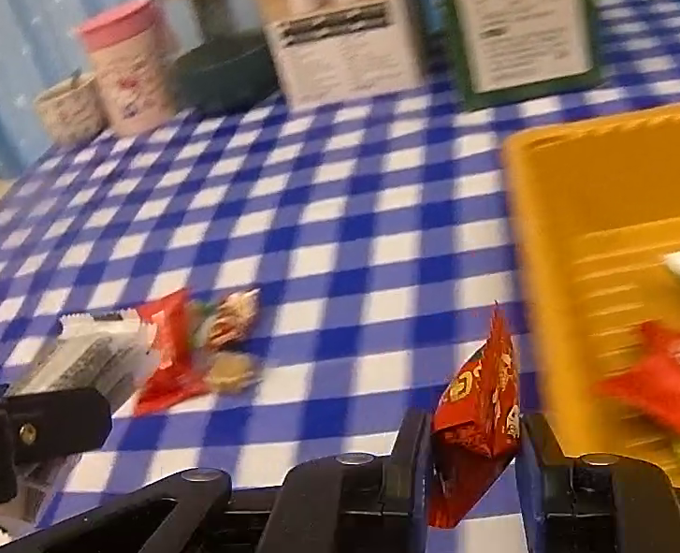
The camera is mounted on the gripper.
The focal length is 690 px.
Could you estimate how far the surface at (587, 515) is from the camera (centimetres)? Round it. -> 9 cm
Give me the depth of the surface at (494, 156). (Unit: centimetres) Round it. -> 51 cm
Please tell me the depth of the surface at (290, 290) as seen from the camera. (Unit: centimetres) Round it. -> 45 cm
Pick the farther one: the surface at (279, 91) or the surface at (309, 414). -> The surface at (279, 91)
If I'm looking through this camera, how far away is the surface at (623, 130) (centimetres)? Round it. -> 38 cm
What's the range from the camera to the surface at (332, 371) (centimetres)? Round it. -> 39 cm
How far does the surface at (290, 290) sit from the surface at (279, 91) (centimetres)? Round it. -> 37 cm
